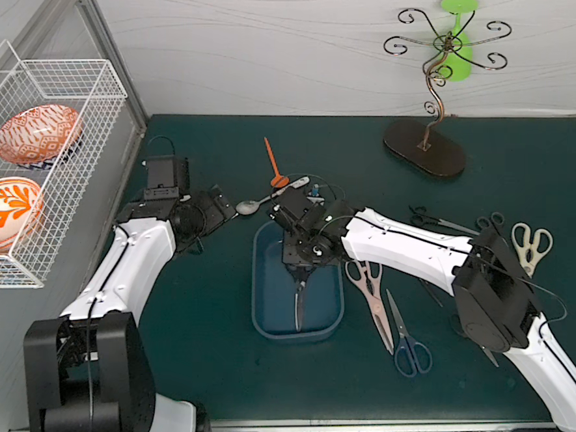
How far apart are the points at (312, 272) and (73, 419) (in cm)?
55.4
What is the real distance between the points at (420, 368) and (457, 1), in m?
0.724
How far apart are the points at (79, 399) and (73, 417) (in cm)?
1.5
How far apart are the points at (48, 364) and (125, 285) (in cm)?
9.4
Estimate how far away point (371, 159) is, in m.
1.149
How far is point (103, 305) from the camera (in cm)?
46.6
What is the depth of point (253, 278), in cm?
88.3
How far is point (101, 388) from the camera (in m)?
0.433
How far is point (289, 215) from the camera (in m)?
0.737
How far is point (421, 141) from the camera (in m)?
1.158
